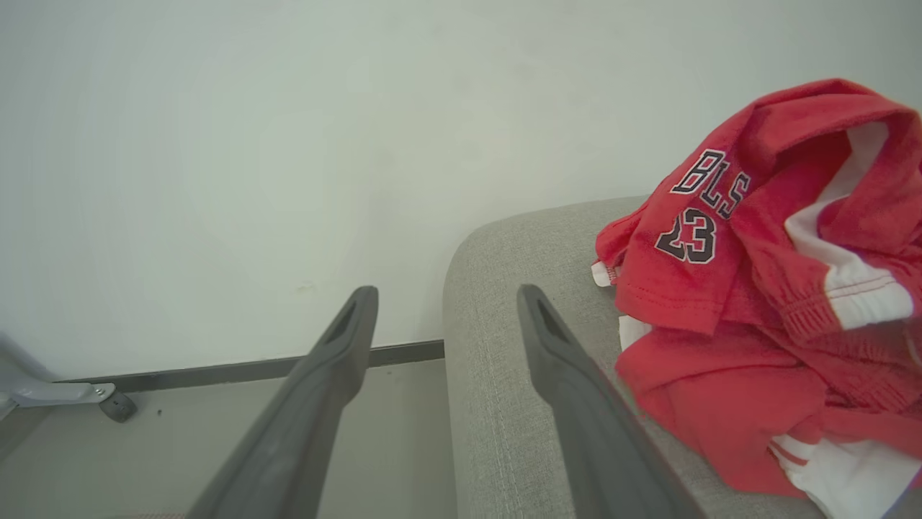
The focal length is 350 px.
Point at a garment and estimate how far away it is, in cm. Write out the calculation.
Pixel: (763, 258)
Edges: (757, 99), (757, 491)
Span in pixels = 491 − 99 = 392 px
True span ≈ 18.7 cm
Distance = focal length × true span ÷ span in pixels = 350 × 18.7 ÷ 392 = 16.7 cm
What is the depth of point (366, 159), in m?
0.476
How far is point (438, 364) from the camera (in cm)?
70.4
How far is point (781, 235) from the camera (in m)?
0.162
